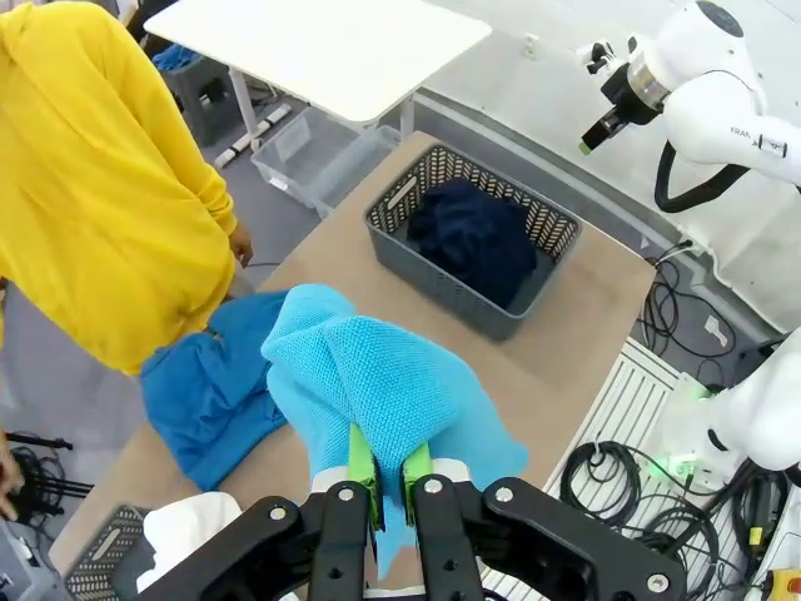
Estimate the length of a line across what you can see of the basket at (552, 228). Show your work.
True size ≈ 32.8 cm
Edge pixels: (390, 186), (546, 286)
Size in the image = sqrt((546 - 390)^2 + (286 - 186)^2) = 185 px
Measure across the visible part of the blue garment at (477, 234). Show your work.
True size ≈ 22.6 cm
Edge pixels: (423, 199), (532, 270)
Size in the image = sqrt((532 - 423)^2 + (270 - 199)^2) = 130 px
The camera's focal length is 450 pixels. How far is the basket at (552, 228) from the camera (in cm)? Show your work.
Depth = focal length * true size / size in the image = 450 * 32.8 / 185 = 79.8 cm
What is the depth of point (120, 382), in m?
1.638
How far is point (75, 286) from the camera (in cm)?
59.9
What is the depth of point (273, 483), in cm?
65.9
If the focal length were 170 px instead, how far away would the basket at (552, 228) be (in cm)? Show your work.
Depth = focal length * true size / size in the image = 170 * 32.8 / 185 = 30.1 cm
